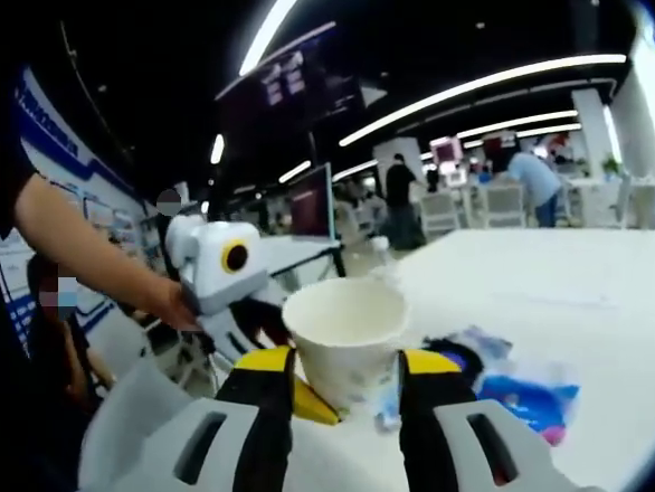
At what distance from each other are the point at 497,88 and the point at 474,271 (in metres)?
5.11

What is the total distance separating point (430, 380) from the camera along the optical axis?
2.86 inches

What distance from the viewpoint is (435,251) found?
2.829 feet

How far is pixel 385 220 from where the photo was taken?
12.388ft

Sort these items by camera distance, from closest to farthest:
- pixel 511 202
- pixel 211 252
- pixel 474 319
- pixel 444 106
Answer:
1. pixel 211 252
2. pixel 474 319
3. pixel 511 202
4. pixel 444 106

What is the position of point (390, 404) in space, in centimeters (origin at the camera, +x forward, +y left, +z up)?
(24.6, -7.7, -20.4)

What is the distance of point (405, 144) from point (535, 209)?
3.53m

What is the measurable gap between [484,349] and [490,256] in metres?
0.47

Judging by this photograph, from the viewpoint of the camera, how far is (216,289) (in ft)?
0.56

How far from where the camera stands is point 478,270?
56.9 centimetres

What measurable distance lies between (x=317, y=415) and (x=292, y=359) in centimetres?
5.2

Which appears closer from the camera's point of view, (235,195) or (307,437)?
(307,437)

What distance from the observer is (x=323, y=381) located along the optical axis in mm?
110

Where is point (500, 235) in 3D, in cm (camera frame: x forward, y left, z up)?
(79.6, -71.7, 4.4)

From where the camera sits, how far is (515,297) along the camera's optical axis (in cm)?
37.5

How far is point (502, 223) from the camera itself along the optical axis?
79.65 inches
